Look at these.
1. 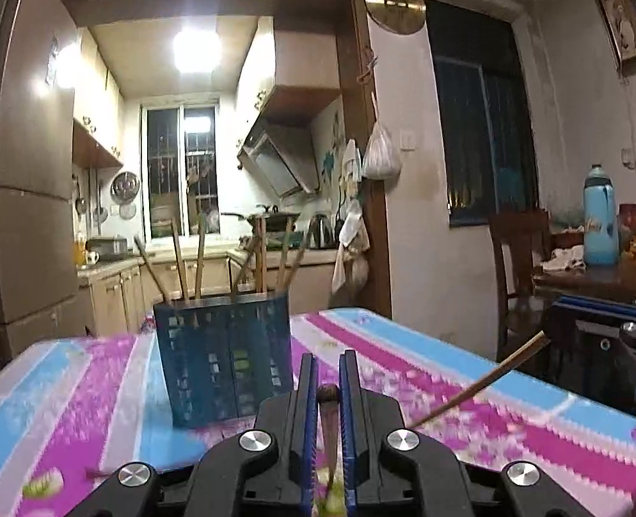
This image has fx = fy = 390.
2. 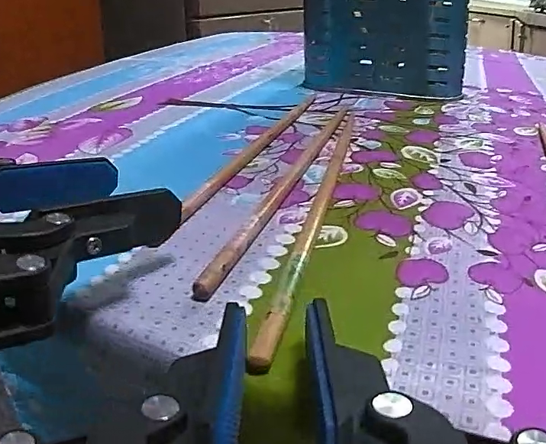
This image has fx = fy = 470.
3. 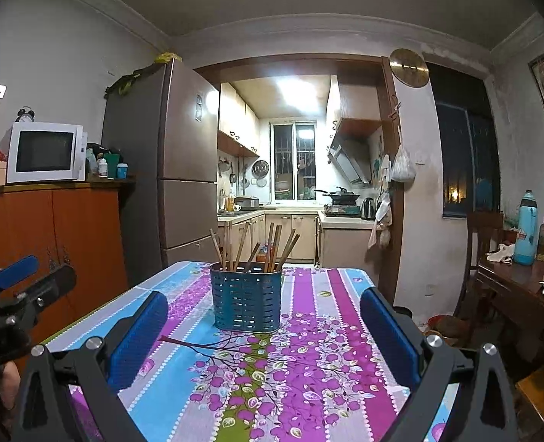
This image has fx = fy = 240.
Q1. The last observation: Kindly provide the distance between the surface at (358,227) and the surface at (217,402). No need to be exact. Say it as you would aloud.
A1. One hundred seventy-four centimetres.

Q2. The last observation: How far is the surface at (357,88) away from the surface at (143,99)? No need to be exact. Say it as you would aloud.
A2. One hundred sixty-five centimetres.

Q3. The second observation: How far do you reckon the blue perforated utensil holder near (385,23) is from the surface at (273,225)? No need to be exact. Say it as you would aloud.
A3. Twenty-five centimetres.

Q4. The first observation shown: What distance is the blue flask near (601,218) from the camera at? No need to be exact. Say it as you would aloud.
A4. One hundred nine centimetres.

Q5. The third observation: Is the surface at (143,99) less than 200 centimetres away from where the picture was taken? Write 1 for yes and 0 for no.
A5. 1

